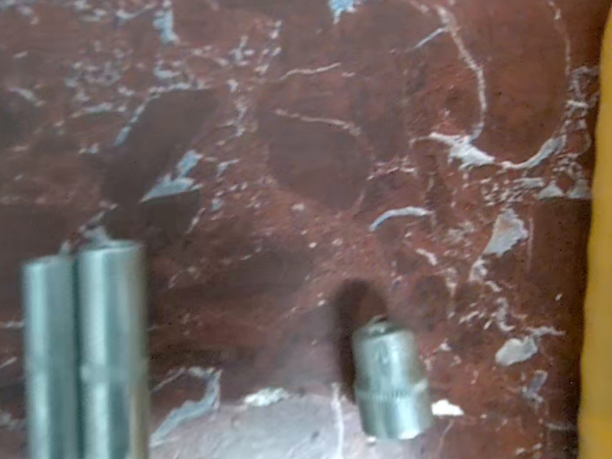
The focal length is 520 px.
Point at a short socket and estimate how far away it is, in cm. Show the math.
Pixel: (394, 398)
Endpoints: (356, 383), (425, 376)
Apparent span = √((425 − 356)² + (383 − 376)²) = 69 px
True span ≈ 1.7 cm
Depth = focal length × true span / apparent span = 520 × 1.7 / 69 = 12.8 cm
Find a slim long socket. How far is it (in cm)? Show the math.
Pixel: (109, 268)
Endpoints: (80, 360), (147, 359)
Apparent span = √((147 − 80)² + (360 − 359)²) = 67 px
True span ≈ 1.4 cm
Depth = focal length × true span / apparent span = 520 × 1.4 / 67 = 10.9 cm
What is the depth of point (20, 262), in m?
0.121
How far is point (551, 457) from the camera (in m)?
0.153
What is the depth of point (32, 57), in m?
0.120
